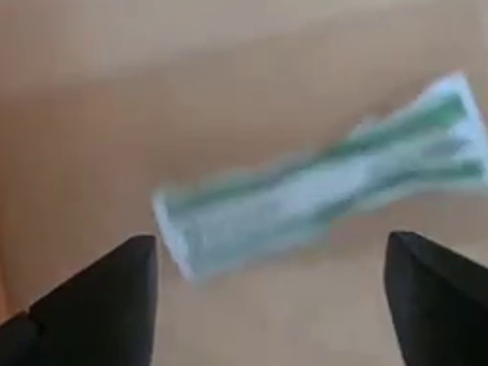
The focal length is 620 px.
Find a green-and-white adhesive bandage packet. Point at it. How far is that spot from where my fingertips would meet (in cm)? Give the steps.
Where the fingertips would meet: at (269, 256), depth ~ 10.9 cm
Green-and-white adhesive bandage packet: at (251, 213), depth ~ 17.2 cm
Ahead = object depth - fingertip depth = 17.2 - 10.9 = 6.3 cm
Right of the fingertips ~ 0.1 cm
Down from the fingertips ~ -0.1 cm
Straight-line distance = sqrt(ahead**2 + right**2 + down**2) = sqrt(6.3**2 + 0.1**2 + (-0.1)**2) = 6.3 cm
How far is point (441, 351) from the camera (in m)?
0.09
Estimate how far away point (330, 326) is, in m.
0.18
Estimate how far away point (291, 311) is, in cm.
17.7
